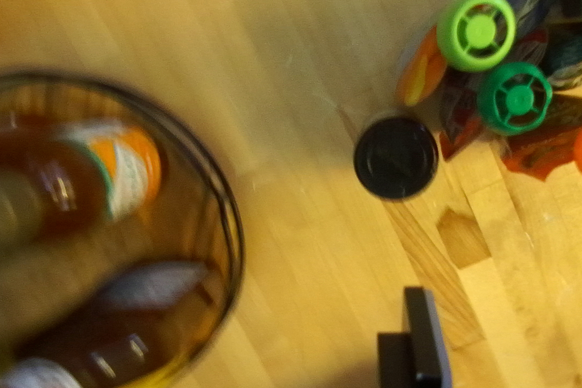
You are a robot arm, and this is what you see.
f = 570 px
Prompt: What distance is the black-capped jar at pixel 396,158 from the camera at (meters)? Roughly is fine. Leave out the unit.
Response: 0.29

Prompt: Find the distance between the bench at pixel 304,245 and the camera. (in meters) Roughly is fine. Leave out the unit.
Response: 0.42

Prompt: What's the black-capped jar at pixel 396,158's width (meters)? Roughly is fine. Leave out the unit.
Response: 0.04

